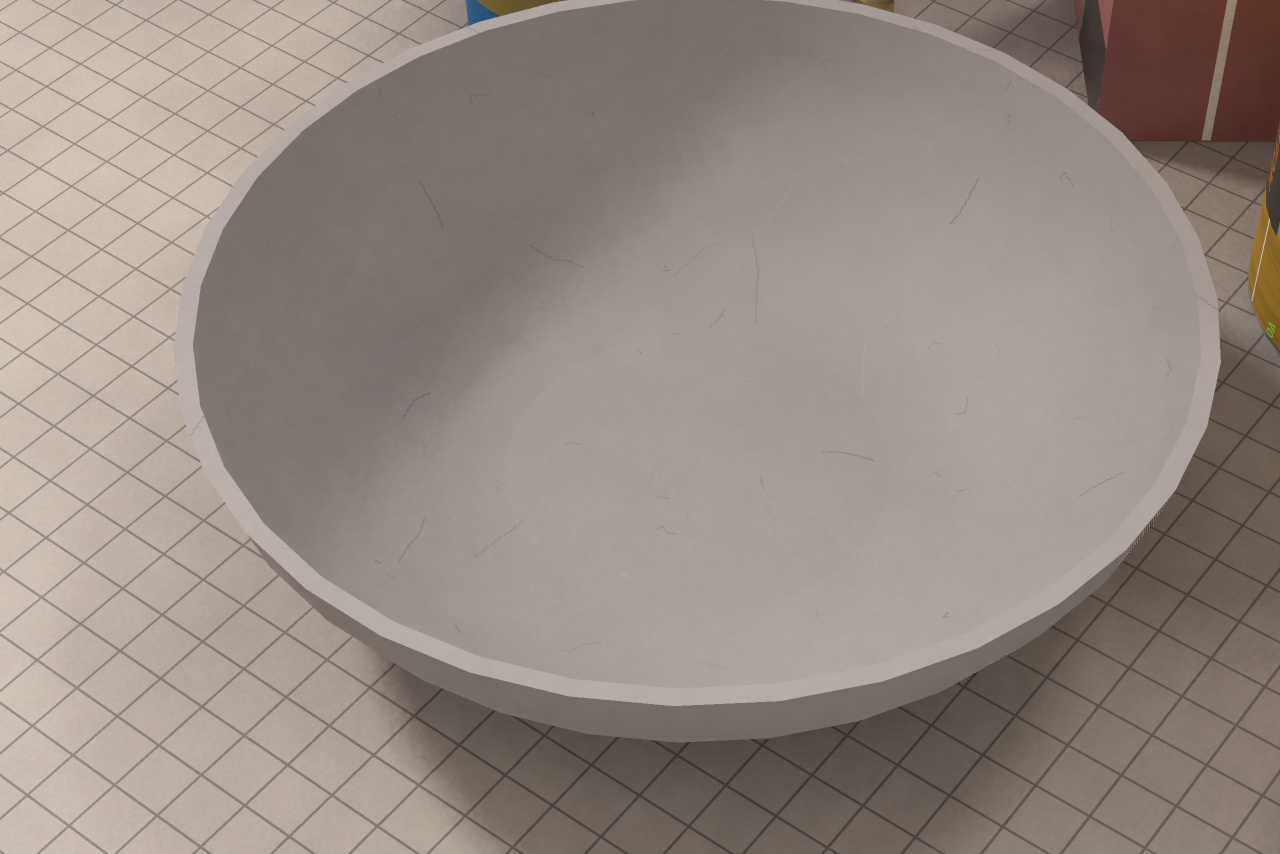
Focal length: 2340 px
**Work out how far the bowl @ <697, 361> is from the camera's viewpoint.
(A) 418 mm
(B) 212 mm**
(A) 418 mm

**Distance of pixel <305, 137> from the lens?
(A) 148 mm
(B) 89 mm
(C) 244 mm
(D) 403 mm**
(D) 403 mm

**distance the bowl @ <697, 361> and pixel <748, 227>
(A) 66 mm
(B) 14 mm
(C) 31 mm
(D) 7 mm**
(C) 31 mm

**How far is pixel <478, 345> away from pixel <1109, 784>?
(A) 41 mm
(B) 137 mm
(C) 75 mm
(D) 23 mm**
(B) 137 mm

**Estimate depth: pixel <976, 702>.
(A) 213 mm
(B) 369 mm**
(B) 369 mm

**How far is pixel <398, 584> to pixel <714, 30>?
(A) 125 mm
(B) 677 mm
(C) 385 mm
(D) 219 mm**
(A) 125 mm

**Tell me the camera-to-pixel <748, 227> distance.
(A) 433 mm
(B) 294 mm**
(A) 433 mm

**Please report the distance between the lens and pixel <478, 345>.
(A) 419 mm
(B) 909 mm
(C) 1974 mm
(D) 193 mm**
(A) 419 mm

